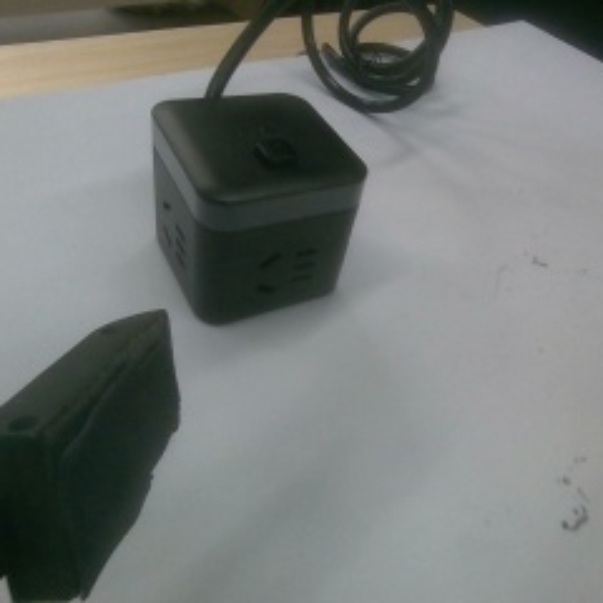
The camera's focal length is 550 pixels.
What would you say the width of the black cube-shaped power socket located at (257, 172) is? 7.4 cm
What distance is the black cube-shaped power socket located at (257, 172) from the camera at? 16.9 cm
